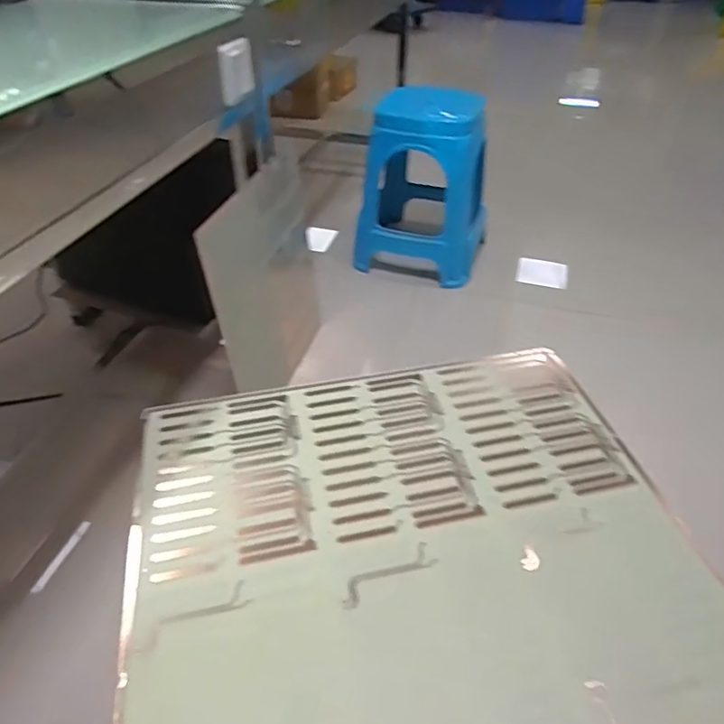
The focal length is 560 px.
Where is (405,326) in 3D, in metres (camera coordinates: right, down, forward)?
(0.114, -0.093, 1.452)

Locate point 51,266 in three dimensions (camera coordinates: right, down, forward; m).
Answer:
(-0.734, -0.225, 1.320)

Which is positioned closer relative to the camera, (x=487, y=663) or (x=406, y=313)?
(x=487, y=663)

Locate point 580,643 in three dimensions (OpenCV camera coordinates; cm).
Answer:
(16.8, 21.5, 42.7)

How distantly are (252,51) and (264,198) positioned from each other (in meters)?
0.240

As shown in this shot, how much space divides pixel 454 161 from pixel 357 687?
4.219ft

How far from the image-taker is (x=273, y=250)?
1.116 metres

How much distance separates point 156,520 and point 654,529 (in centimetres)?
44.6

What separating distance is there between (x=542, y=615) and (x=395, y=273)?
1296mm

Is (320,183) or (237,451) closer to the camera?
(237,451)

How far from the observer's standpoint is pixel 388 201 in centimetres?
183.2

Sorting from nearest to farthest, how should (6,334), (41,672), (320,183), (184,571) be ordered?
(184,571)
(41,672)
(6,334)
(320,183)

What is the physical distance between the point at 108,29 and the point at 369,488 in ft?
3.503

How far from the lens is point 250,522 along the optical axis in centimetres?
51.0

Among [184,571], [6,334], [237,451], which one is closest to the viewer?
[184,571]

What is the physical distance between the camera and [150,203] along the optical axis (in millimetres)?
1188

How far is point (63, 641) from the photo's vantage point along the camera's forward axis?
0.875 m

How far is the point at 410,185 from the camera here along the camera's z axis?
1816mm

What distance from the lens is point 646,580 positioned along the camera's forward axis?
1.522ft

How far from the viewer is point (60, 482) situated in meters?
1.059

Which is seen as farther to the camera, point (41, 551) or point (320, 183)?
point (320, 183)

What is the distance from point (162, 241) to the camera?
124.7 cm

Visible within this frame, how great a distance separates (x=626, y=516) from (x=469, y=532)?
14.5cm
